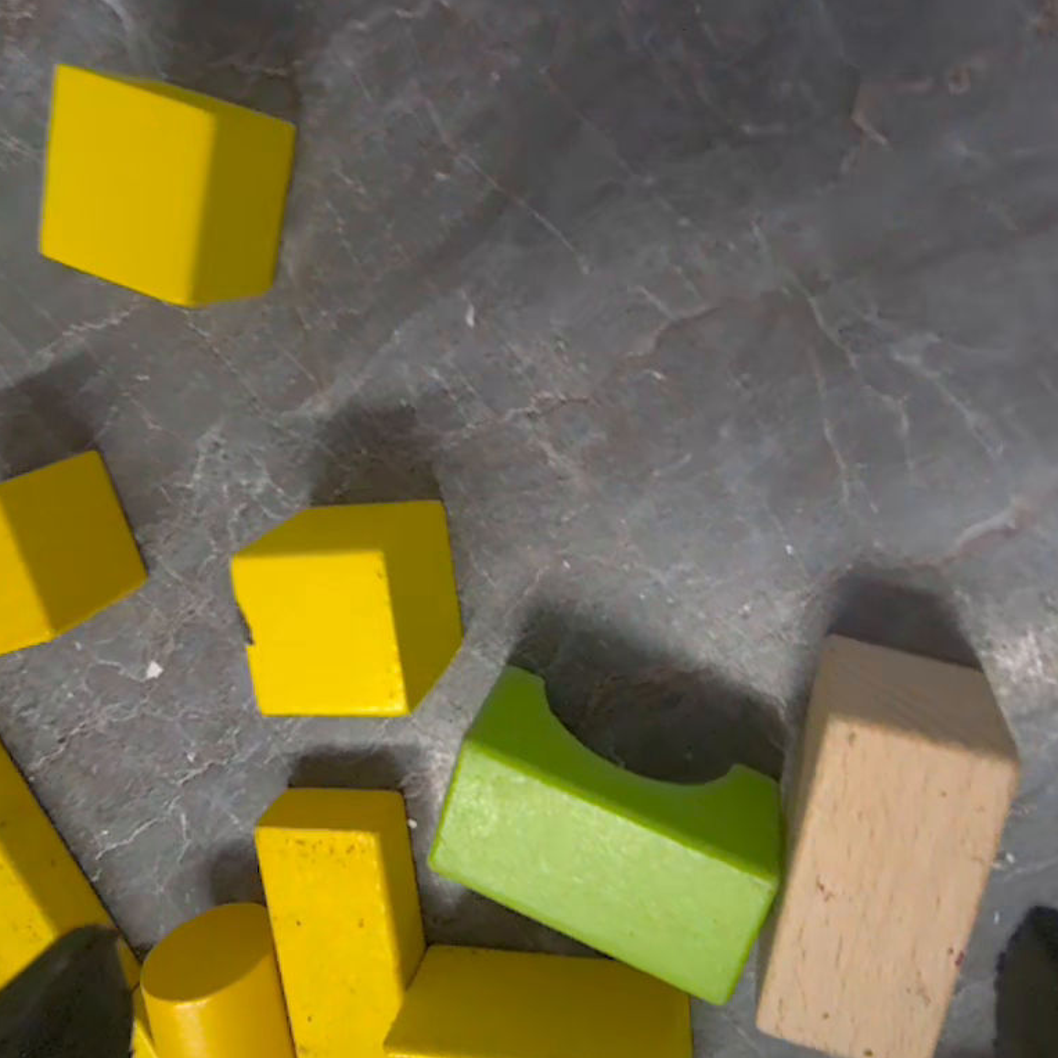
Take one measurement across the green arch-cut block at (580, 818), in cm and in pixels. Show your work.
Real size ≈ 5.8 cm
Opposite edges: (458, 764), (771, 903)
Apparent size = √((771 - 458)² + (903 - 764)²) = 342 px
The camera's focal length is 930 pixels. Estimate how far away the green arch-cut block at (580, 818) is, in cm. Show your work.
Distance = focal length × real size / apparent size = 930 × 5.8 / 342 = 15.8 cm
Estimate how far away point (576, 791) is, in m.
0.161
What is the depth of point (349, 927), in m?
0.199
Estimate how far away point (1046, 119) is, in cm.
14.7
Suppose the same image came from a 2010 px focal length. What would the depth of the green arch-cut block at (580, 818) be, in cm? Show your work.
Distance = focal length × real size / apparent size = 2010 × 5.8 / 342 = 34.1 cm
